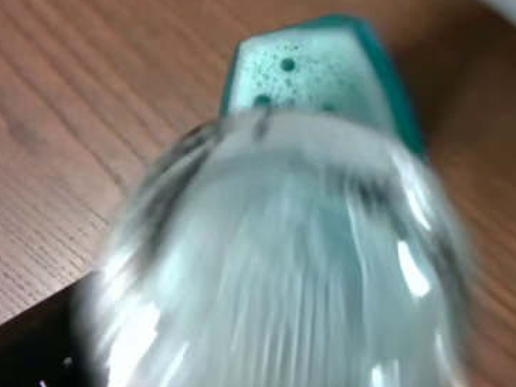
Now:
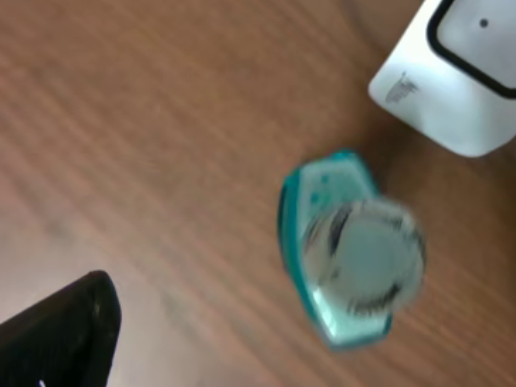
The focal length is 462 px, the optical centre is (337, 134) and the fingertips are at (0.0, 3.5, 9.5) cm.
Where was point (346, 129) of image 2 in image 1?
[405, 16]
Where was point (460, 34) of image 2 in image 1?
out of view
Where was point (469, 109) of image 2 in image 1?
out of view
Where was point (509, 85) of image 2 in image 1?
out of view
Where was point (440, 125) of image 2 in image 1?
out of view
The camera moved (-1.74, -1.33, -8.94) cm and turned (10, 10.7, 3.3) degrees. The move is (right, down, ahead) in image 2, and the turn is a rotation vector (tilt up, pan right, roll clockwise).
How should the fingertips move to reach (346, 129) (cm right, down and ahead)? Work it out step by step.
Match in image 1: (405, 16)
Lens distortion: small
Without the rotation = (405, 16) rotated by (-10, -10.7, -3.3) degrees = (313, 99)
Disparity in x = 313 − 346 = -33 px
Pixels from centre = 313 − 337 = -24 px
Depth = (focal length × move right − pixels from centre × move ahead) ÷ disparity = (462 × (-1.74) − (-24) × (-8.94)) ÷ (-33) = (-803.88 − 214.56) ÷ (-33) = -1018.44 ÷ (-33) = 30.9 cm
Right of the camera = (x − centre x) × depth ÷ focal length = (346 − 337) × 30.9 ÷ 462 = 0.6 cm
Down from the camera = (y − centre y) × depth ÷ focal length = (129 − 134) × 30.9 ÷ 462 = -0.3 cm
Offset = (right, down, depth) − fingertips = (0.6, -0.3, 30.9) − (0.0, 3.5, 9.5) = (0.6, -3.8, 21.4) cm
Is that point where the fingertips would close? no
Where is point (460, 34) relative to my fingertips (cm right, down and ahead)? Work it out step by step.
Match in image 1: out of view, so can't triangulate
Depth by eye ≈ 26.0 cm
Right of the camera = (x − centre x) × depth ÷ focal length = (460 − 337) × 26.0 ÷ 462 = 6.9 cm
Down from the camera = (y − centre y) × depth ÷ focal length = (34 − 134) × 26.0 ÷ 462 = -5.6 cm
Offset = (right, down, depth) − fingertips = (6.9, -5.6, 26.0) − (0.0, 3.5, 9.5) = (6.9, -9.1, 16.5) cm
Is that point where the fingertips would close? no
